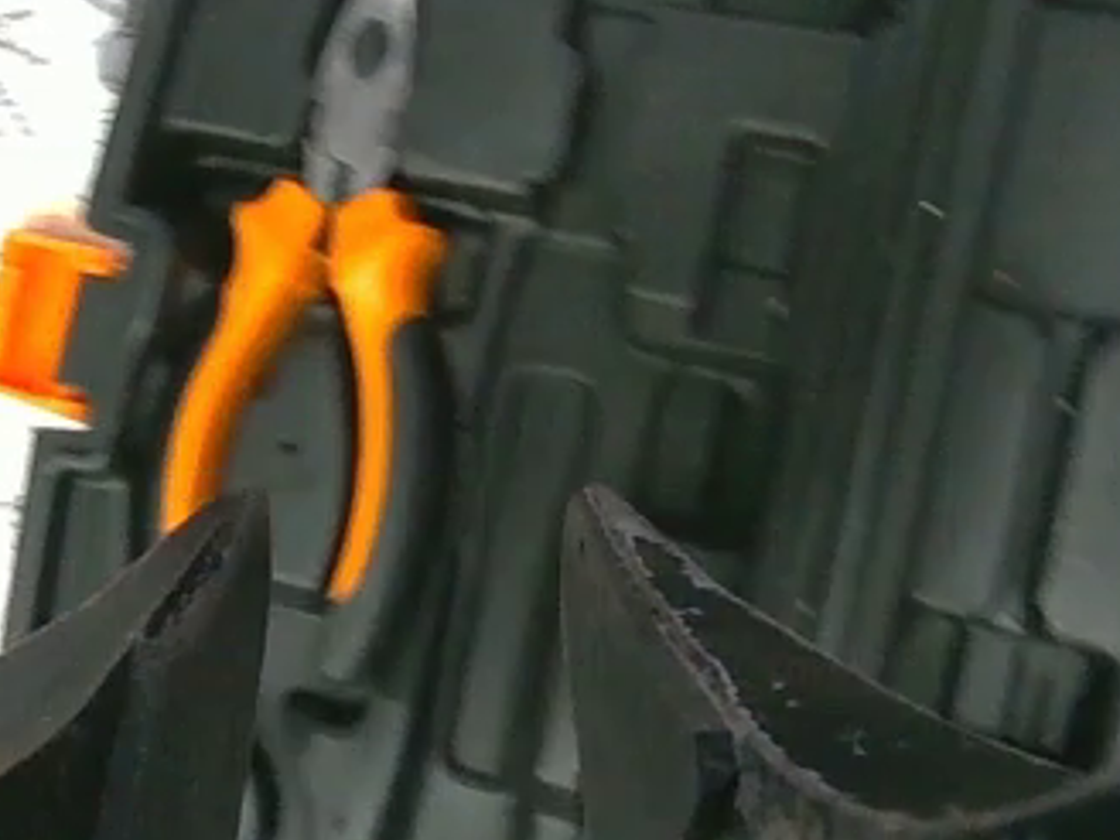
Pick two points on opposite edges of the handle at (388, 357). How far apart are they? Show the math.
Real size ≈ 8.2 cm
Opposite edges: (384, 627), (392, 193)
Size in the image = √((392 − 384)² + (627 − 193)²) = 434 px
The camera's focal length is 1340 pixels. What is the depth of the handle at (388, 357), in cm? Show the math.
Distance = focal length × real size ÷ size in the image = 1340 × 8.2 ÷ 434 = 25.3 cm
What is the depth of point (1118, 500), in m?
0.214
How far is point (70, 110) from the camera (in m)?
0.302
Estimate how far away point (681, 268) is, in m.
0.246
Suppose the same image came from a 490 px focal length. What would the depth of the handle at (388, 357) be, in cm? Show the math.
Distance = focal length × real size ÷ size in the image = 490 × 8.2 ÷ 434 = 9.3 cm
